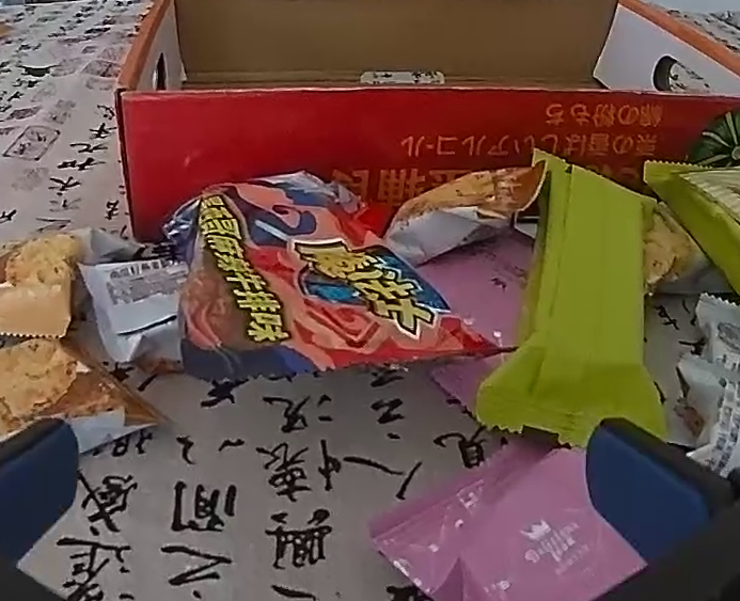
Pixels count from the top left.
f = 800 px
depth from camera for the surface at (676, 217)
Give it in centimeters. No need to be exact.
Maybe 32 centimeters.
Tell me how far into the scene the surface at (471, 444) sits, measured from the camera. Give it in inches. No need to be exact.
10 inches, roughly.
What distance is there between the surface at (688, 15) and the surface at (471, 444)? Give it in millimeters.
I'd say 770 millimeters.
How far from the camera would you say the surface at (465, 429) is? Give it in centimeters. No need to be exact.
25 centimeters from the camera.
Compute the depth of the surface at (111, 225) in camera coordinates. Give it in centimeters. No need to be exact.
Depth: 35 centimeters.
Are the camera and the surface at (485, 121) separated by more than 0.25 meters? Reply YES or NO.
YES
